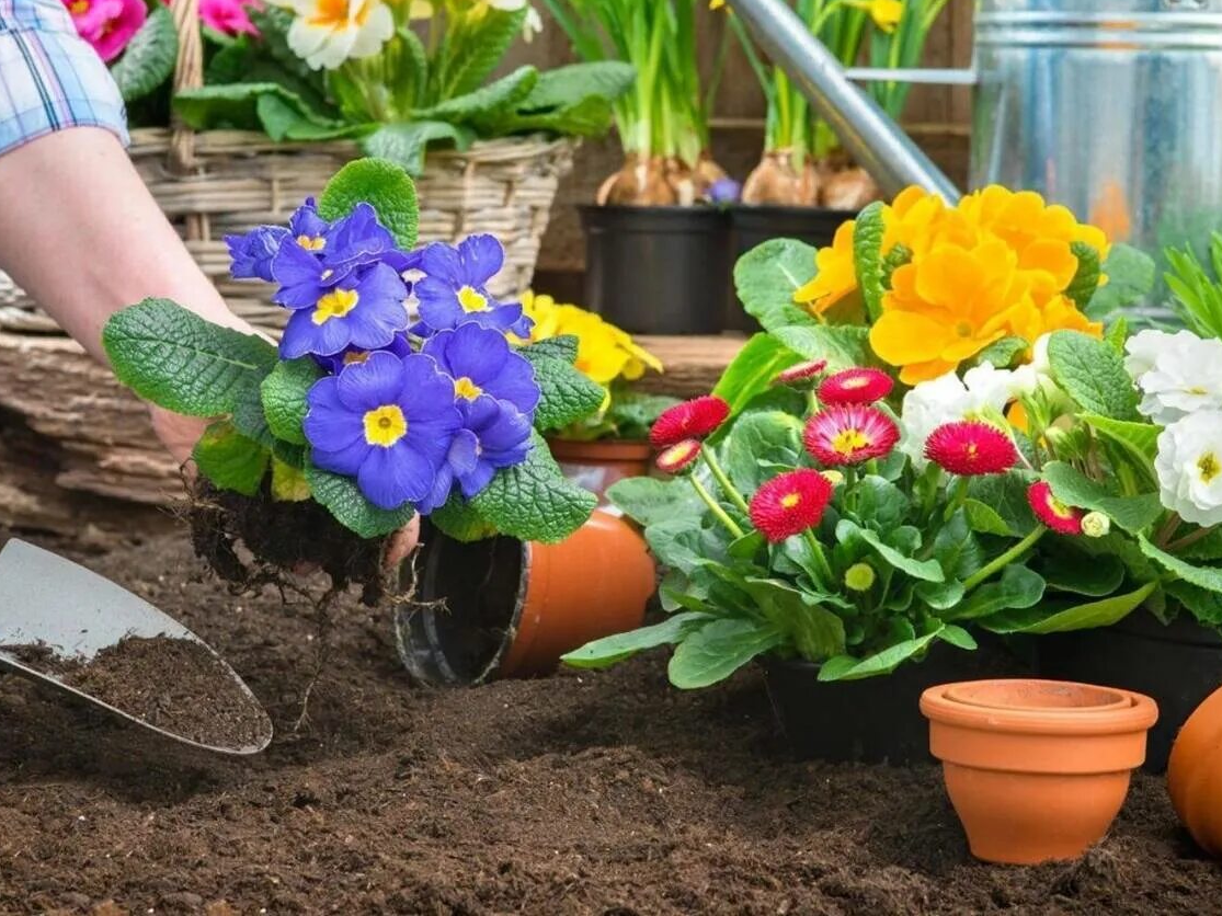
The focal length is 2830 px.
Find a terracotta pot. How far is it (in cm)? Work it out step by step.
Location: (518, 600)
Edges: (393, 634), (655, 565)
Size in pixels = √((655 − 393)² + (634 − 565)²) = 271 px
True size ≈ 12.1 cm
Distance from the camera = focal length × true size / size in pixels = 2830 × 12.1 / 271 = 126.4 cm
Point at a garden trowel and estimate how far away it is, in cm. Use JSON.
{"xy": [0, 594], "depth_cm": 118.6}
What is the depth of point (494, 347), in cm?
107.5
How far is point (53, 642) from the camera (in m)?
1.18
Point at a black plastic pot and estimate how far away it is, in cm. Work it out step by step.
Location: (871, 706)
Edges: (779, 724), (1025, 670)
Size in pixels = √((1025 − 779)² + (724 − 670)²) = 252 px
True size ≈ 9.9 cm
Distance from the camera = focal length × true size / size in pixels = 2830 × 9.9 / 252 = 111.2 cm
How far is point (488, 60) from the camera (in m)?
1.59
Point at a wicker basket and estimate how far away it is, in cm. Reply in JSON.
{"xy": [284, 174], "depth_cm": 155.2}
